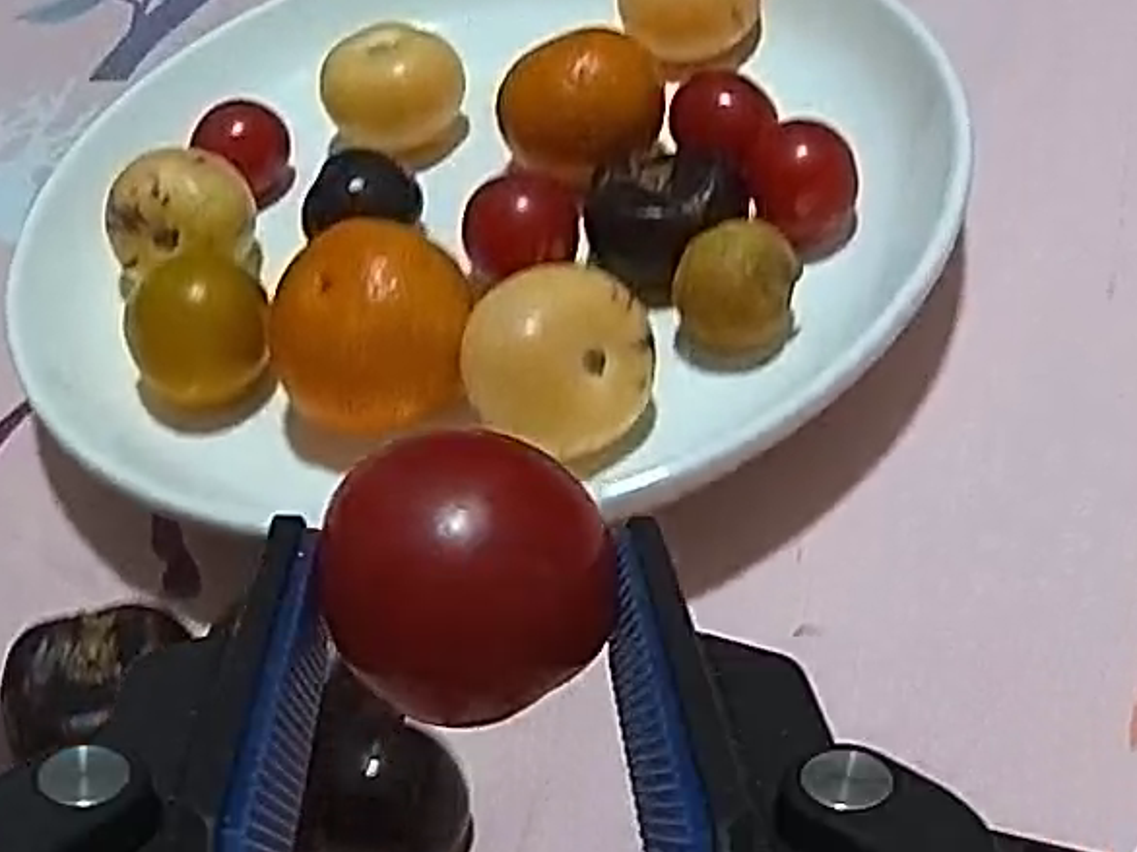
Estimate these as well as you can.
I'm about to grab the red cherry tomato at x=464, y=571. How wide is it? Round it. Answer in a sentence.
Side to side, the width of the red cherry tomato at x=464, y=571 is about 0.03 m.
